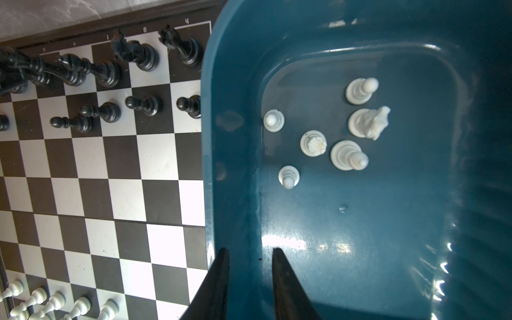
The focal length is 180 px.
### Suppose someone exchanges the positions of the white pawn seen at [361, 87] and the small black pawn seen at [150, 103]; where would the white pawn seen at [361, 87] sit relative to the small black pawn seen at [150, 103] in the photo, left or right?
left

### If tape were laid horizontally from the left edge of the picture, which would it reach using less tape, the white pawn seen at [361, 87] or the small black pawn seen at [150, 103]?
the small black pawn

